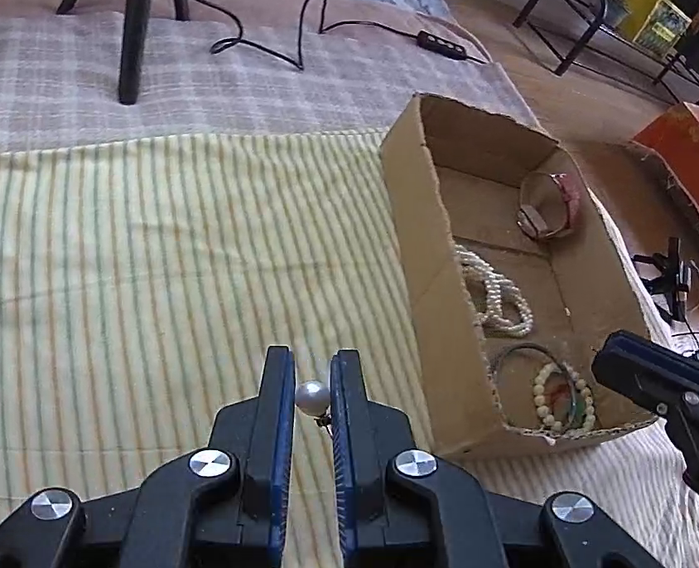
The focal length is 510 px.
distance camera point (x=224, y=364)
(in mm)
255 mm.
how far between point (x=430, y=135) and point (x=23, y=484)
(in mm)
365 mm.
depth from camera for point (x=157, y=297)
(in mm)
259 mm.
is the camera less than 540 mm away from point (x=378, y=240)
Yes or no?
Yes.
